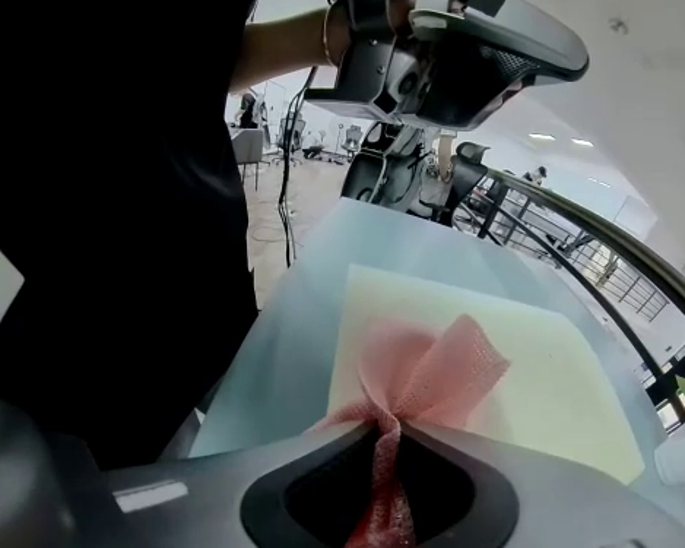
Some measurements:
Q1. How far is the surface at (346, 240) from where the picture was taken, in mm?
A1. ~418 millimetres

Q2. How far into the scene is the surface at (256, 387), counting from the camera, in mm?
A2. ~162 millimetres

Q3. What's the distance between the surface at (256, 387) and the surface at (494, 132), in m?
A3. ~7.994 metres

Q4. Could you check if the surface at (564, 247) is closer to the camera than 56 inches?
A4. Nope

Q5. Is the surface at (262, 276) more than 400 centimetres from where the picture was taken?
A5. Nope

